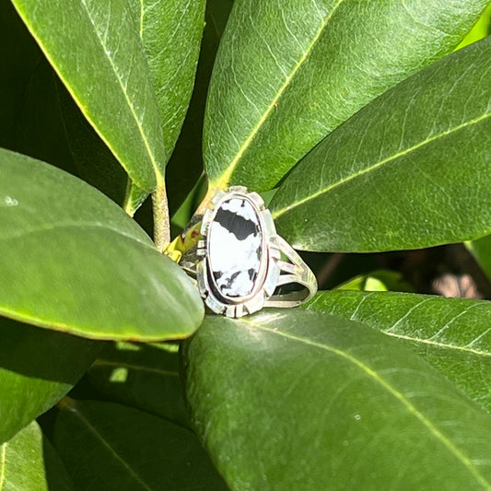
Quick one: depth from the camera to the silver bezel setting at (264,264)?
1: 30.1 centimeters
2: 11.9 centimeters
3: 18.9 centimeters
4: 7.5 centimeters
3: 18.9 centimeters
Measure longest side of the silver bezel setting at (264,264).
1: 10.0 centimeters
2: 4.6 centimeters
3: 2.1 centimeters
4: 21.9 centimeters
3: 2.1 centimeters
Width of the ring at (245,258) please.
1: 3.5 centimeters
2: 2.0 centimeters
2: 2.0 centimeters
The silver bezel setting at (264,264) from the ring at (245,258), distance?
0.4 centimeters
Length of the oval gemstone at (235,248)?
1.6 centimeters
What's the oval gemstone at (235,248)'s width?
0.9 centimeters
